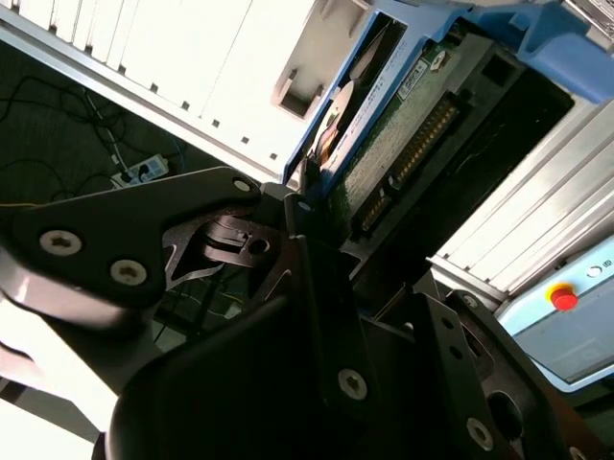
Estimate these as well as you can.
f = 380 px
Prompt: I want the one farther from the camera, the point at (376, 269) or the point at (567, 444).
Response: The point at (376, 269)

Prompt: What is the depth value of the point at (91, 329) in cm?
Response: 6.8 centimeters

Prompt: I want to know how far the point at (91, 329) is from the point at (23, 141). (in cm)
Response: 166.7 centimeters

